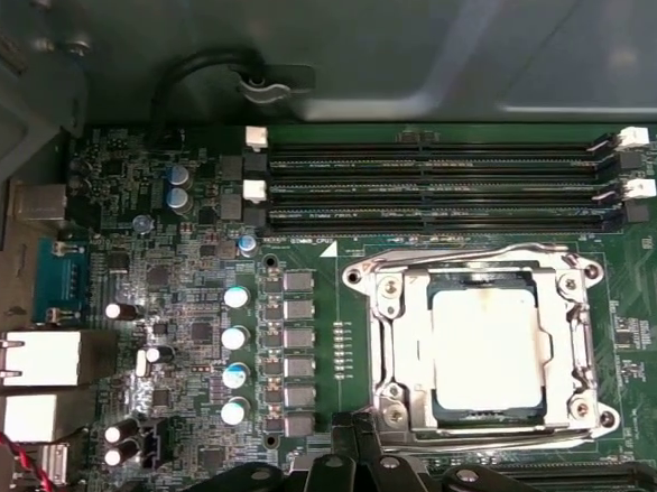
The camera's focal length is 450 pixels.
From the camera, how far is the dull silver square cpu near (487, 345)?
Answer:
around 161 millimeters
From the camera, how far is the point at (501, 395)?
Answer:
around 158 millimeters
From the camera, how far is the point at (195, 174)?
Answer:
around 176 millimeters
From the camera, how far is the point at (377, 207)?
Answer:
around 175 millimeters
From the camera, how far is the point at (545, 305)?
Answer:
around 165 millimeters
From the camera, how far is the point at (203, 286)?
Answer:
around 168 millimeters
